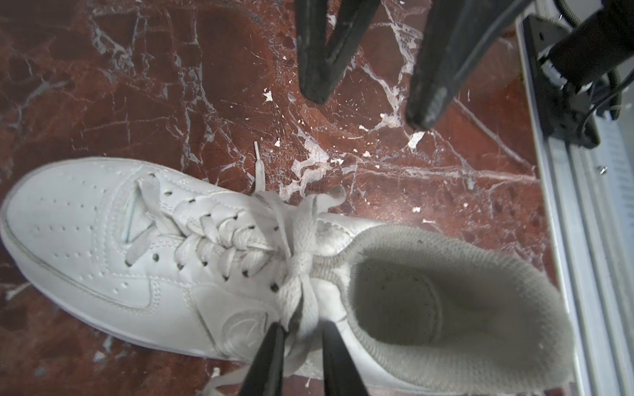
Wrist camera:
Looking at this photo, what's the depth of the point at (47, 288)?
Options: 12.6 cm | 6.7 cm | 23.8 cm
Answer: 12.6 cm
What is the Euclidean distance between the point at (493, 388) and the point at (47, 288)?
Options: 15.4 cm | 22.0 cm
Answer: 22.0 cm
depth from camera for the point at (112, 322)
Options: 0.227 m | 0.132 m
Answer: 0.132 m
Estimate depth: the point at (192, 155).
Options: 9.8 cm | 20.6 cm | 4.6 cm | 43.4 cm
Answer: 20.6 cm
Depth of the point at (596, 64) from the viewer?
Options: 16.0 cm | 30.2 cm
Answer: 30.2 cm
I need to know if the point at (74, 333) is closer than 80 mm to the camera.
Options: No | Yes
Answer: No
